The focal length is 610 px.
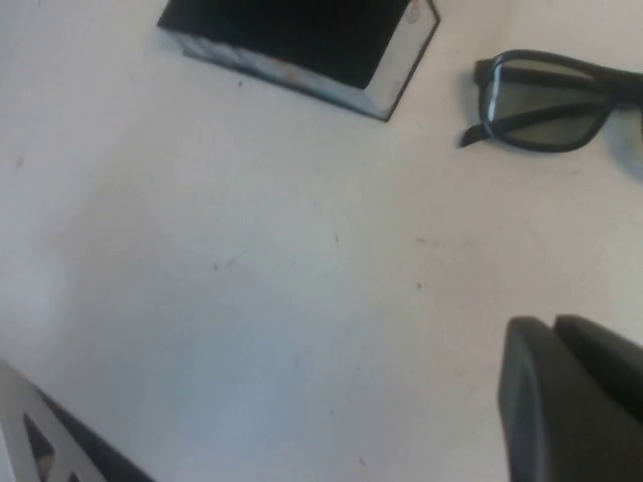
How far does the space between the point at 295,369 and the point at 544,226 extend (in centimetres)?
15.2

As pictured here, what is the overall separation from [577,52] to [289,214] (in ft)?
0.591

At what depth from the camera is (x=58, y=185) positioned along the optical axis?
467 mm

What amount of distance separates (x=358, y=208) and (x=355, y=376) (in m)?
0.096

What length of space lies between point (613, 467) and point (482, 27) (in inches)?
12.93

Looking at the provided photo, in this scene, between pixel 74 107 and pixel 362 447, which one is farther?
pixel 74 107

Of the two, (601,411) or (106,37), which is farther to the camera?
(106,37)

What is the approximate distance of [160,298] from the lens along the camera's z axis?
39.7 centimetres

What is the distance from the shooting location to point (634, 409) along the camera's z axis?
8.3cm

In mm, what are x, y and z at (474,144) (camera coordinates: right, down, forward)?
(84, -60, 333)

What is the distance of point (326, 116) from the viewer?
1.247ft

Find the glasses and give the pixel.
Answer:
(548, 96)

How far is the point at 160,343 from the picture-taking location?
38.7cm

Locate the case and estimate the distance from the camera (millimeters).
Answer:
(301, 44), 348 millimeters

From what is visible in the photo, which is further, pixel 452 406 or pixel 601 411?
pixel 452 406

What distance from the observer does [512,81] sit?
32.4cm

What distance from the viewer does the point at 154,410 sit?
374 mm

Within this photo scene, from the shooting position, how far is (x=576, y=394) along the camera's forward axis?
0.084m

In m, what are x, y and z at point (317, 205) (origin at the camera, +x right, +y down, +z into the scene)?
(-0.001, -0.029, 0.365)
